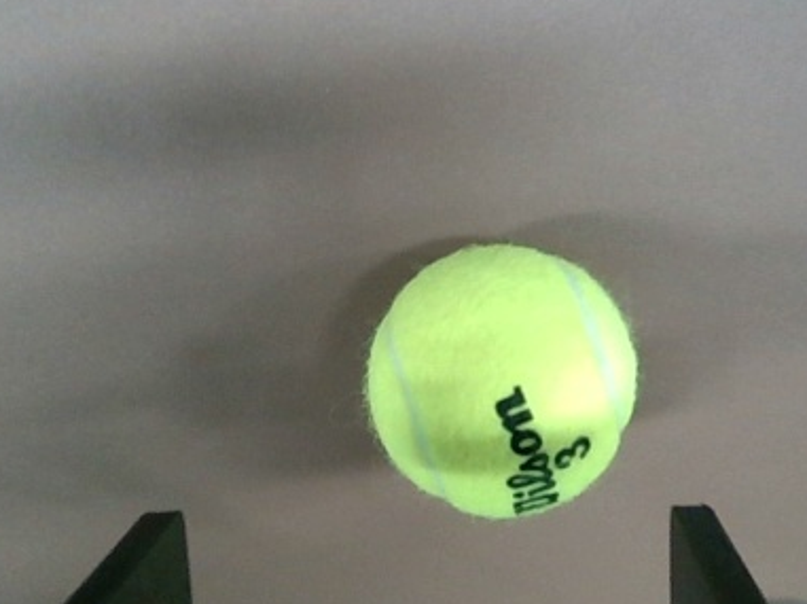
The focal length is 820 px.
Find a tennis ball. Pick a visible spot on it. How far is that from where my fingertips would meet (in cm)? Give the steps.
Where the fingertips would meet: pixel (429, 524), depth: about 16.4 cm
Tennis ball: pixel (505, 365), depth: about 17.7 cm
Forward = object depth - fingertip depth = 17.7 - 16.4 = 1.3 cm
Right of the fingertips: about 1.5 cm
Down from the fingertips: about -3.0 cm
Total distance = sqrt(forward^2 + right^2 + down^2) = sqrt(1.3^2 + 1.5^2 + (-3.0)^2) = 3.6 cm
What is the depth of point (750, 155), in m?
0.22
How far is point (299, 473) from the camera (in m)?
0.25
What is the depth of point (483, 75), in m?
0.21
